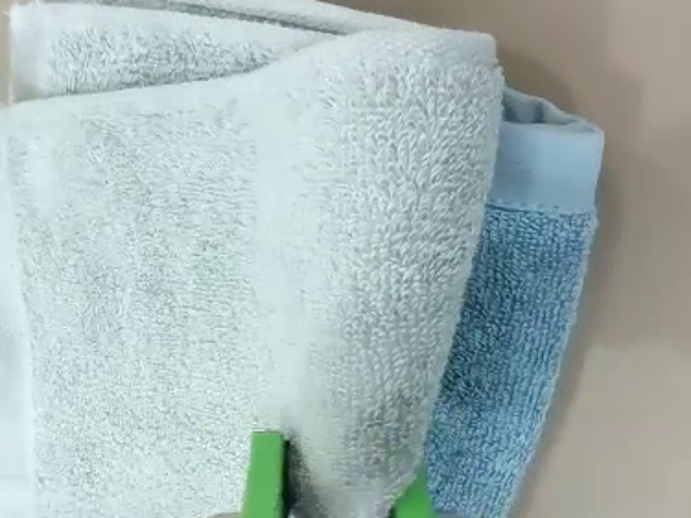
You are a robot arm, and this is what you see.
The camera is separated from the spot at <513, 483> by 17 centimeters.
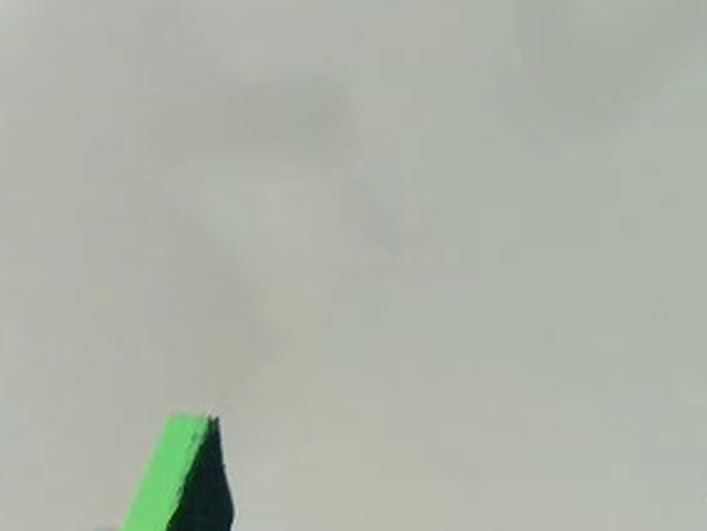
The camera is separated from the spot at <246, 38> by 41 centimeters.
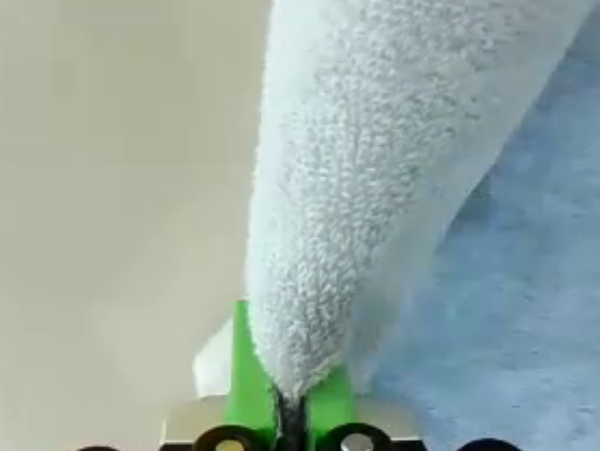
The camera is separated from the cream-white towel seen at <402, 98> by 13 centimeters.
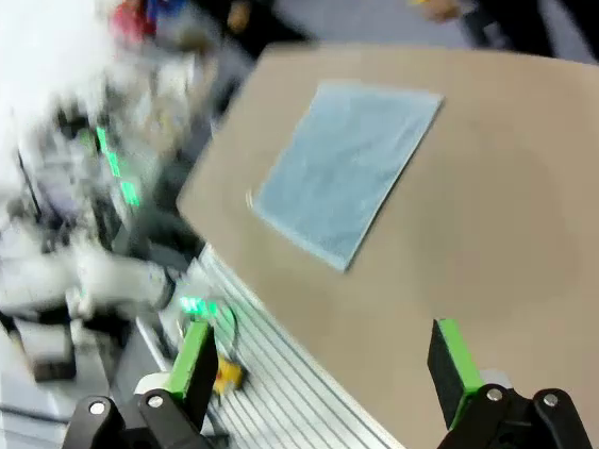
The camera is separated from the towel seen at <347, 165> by 70 centimeters.
